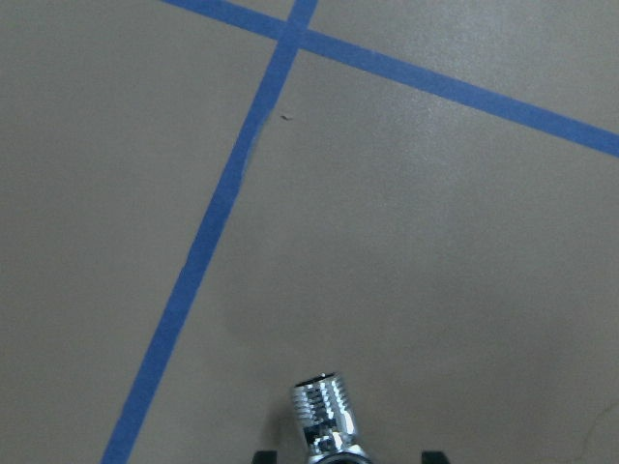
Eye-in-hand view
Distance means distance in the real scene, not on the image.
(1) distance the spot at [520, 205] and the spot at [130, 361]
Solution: About 17.9 cm.
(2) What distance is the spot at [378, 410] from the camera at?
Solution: About 18.3 cm.
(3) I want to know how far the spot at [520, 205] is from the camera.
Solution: About 19.4 cm.
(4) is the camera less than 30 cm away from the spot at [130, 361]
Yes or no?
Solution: Yes.
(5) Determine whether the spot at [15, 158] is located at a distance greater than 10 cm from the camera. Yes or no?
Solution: Yes.
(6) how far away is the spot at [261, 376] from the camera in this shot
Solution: About 18.4 cm.
